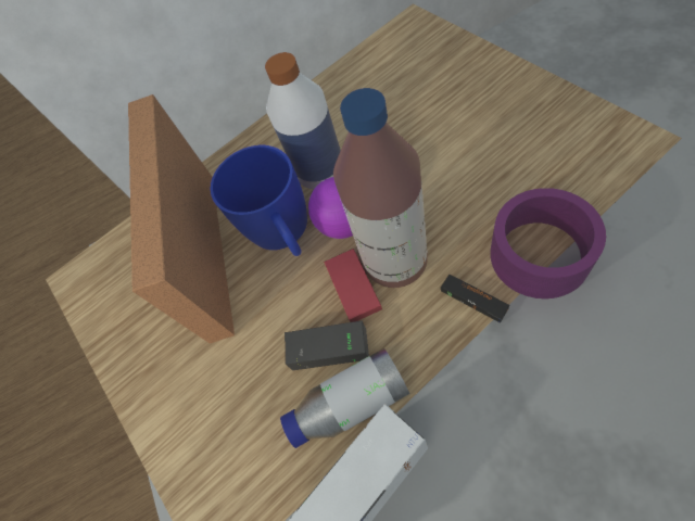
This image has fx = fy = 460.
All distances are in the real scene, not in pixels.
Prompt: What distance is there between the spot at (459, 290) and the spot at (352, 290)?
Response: About 4.2 inches

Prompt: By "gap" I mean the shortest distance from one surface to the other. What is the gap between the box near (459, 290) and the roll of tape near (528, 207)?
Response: About 0.8 inches

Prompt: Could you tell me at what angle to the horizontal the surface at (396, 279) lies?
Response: About 90 deg

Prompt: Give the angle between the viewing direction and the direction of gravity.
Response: About 30 deg

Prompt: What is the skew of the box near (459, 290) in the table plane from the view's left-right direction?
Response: About 36 deg

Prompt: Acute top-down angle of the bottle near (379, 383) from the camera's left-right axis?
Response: About 27 deg

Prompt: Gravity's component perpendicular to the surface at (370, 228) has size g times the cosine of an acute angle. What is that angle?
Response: About 90 deg

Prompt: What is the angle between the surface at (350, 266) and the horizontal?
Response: About 0 deg

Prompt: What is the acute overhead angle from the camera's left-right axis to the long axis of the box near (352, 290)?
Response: About 68 deg

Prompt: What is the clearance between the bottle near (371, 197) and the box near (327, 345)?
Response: About 1.9 inches

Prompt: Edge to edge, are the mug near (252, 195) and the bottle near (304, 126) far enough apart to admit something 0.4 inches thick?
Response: Yes

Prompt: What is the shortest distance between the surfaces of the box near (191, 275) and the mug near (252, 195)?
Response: About 1.1 inches

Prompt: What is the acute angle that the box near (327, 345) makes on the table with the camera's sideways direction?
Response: About 5 deg

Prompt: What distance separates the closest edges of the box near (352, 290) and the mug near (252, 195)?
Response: About 1.0 inches

